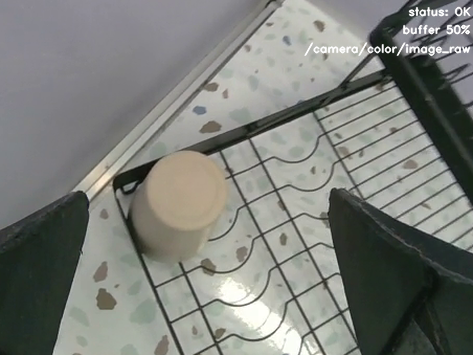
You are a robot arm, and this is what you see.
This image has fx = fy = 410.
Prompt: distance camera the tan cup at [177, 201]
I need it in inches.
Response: approx. 12 inches

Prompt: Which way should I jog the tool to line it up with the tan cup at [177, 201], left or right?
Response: left

